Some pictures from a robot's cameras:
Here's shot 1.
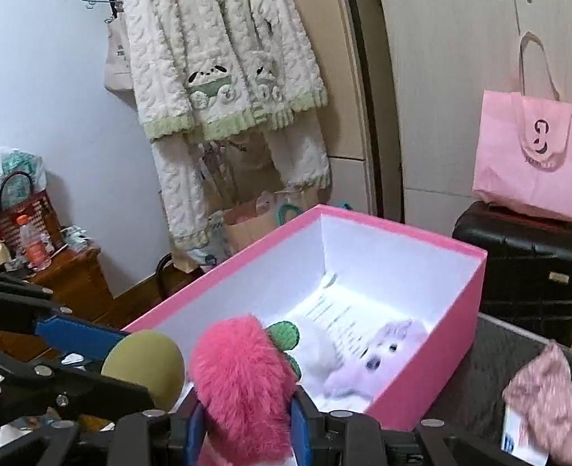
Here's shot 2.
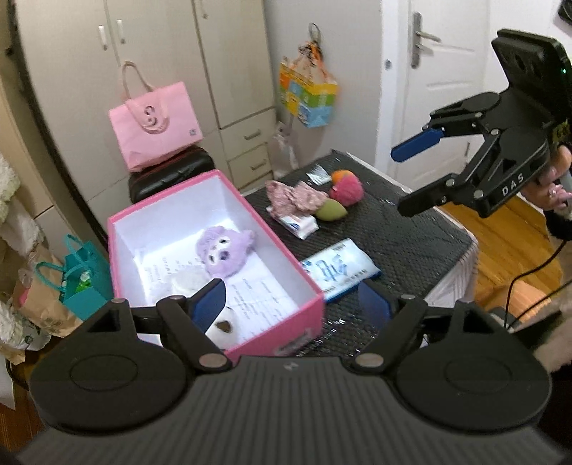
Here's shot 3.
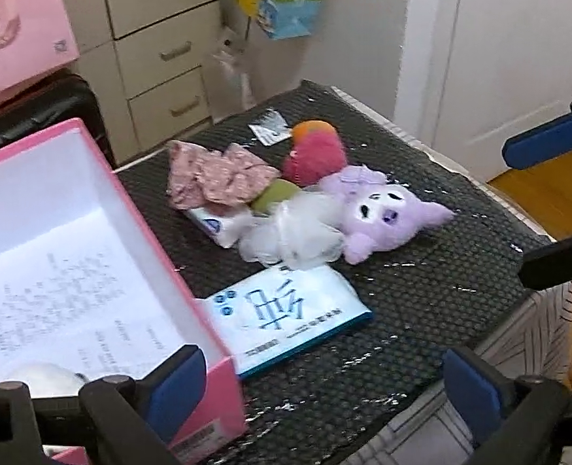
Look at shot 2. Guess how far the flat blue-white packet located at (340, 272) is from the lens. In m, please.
Close to 0.38 metres.
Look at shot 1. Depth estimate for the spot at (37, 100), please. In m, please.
1.25 metres, roughly.
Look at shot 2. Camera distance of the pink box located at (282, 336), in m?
Approximately 0.25 metres.
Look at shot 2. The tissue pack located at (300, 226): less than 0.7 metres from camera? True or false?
true
